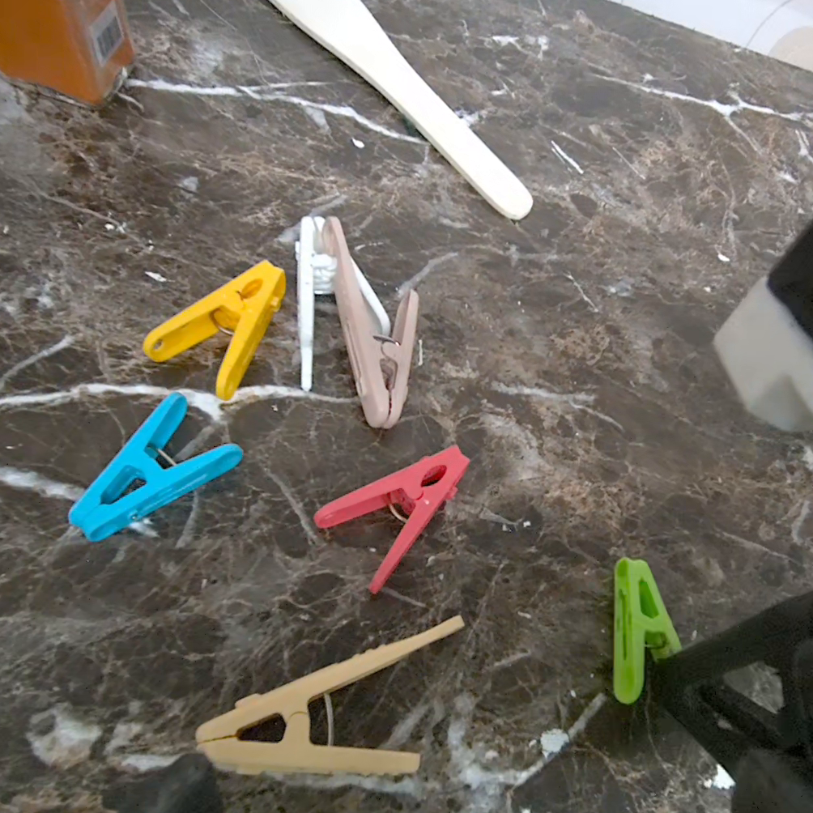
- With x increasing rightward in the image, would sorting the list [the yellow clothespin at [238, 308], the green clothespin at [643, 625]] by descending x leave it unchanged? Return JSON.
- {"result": "no"}
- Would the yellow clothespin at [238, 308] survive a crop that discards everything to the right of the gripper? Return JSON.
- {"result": "yes"}
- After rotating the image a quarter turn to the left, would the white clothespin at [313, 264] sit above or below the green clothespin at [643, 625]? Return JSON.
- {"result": "below"}
